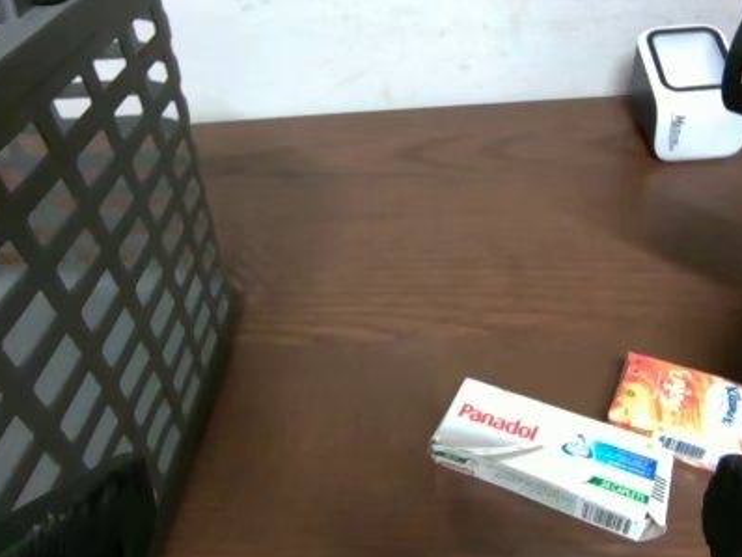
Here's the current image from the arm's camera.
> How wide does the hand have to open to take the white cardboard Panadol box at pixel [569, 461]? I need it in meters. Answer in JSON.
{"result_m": 0.052}
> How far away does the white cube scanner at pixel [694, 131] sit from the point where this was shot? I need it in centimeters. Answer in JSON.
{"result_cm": 54.5}
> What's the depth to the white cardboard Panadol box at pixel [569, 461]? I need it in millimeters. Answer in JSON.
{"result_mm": 331}
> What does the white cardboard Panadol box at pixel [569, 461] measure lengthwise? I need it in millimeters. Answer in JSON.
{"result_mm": 125}
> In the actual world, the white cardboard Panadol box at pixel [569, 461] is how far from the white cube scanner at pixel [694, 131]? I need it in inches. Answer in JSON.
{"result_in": 14.0}
